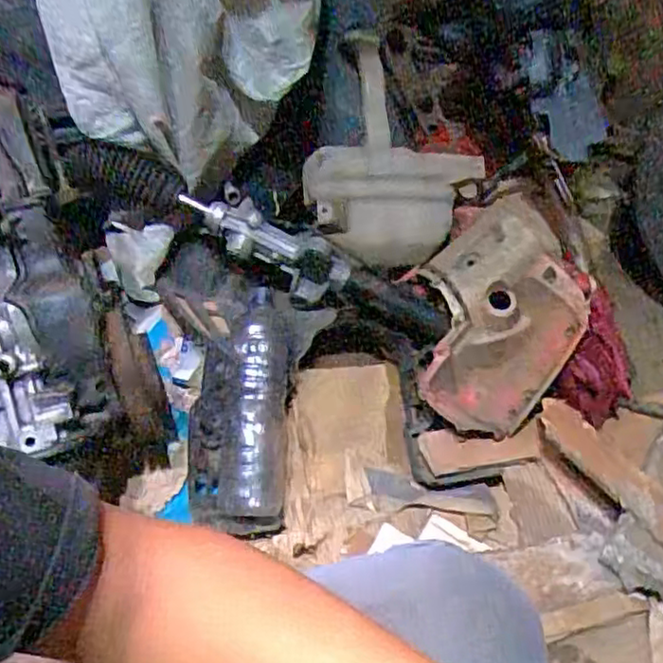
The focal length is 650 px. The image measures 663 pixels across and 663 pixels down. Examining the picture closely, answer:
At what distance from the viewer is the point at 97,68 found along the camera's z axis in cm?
79.0

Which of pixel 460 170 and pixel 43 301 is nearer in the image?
pixel 43 301

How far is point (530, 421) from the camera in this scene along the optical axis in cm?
96.6

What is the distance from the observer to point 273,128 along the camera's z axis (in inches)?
39.77

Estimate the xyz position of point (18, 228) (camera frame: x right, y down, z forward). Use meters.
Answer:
(-0.334, -0.110, 0.698)

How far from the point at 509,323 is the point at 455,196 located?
23.3 centimetres

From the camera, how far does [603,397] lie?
3.250ft

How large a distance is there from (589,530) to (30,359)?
29.24 inches

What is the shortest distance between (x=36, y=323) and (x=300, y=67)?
17.92 inches

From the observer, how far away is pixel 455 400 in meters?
0.972

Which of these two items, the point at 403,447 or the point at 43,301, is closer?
the point at 43,301

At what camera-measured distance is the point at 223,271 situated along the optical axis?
98.4 cm

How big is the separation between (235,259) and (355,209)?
21.4cm

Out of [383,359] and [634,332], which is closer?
[383,359]

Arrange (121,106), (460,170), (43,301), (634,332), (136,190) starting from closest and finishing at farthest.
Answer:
(43,301), (121,106), (136,190), (460,170), (634,332)

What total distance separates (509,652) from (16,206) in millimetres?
633

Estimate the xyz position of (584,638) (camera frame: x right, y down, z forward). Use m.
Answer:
(0.313, 0.379, 0.807)

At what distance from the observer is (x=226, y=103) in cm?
87.8

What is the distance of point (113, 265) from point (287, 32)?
46.9 centimetres

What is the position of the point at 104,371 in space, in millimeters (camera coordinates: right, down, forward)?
(-246, 44, 708)

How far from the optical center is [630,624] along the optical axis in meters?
0.821

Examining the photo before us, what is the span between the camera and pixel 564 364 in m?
0.967

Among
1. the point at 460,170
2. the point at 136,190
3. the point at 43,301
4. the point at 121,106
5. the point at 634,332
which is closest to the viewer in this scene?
the point at 43,301
